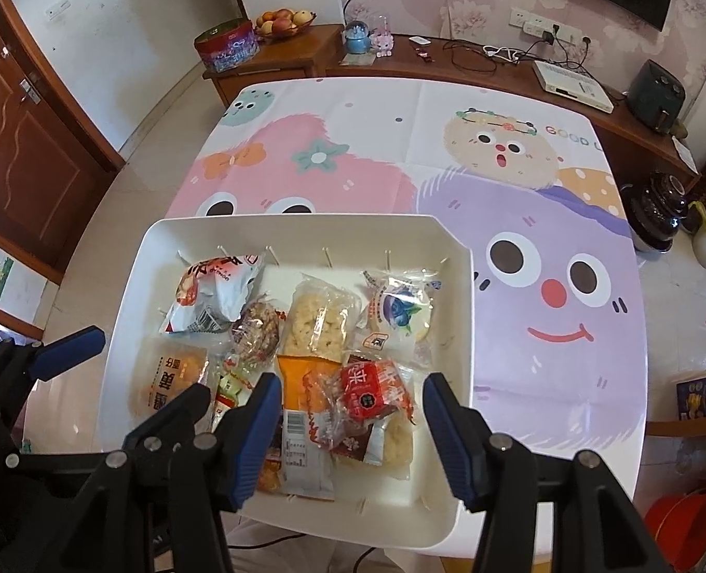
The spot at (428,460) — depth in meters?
Depth: 0.244 m.

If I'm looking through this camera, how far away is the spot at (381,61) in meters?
I'd estimate 1.029 m.

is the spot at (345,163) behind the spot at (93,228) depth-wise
Nope.

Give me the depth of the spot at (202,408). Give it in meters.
About 0.127 m from the camera.

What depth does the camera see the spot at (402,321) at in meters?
The camera is 0.258 m from the spot at (402,321).

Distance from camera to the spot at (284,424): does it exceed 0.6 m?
Nope.

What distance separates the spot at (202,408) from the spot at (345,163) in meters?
0.352 m or so.

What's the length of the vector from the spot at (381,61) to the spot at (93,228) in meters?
The distance is about 1.795 m.

